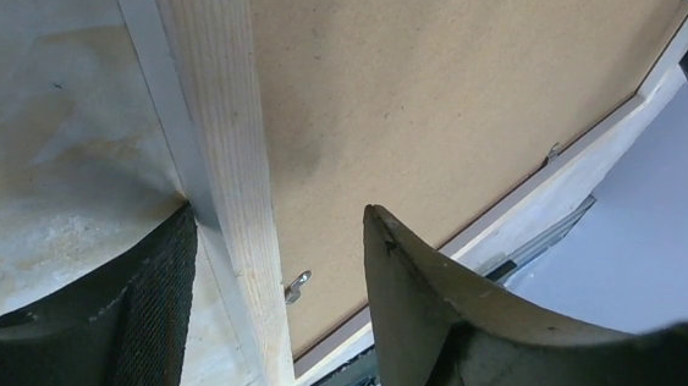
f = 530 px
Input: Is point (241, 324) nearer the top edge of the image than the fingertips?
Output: no
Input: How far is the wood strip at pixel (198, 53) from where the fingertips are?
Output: 0.064 m
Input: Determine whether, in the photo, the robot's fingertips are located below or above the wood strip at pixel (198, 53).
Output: below
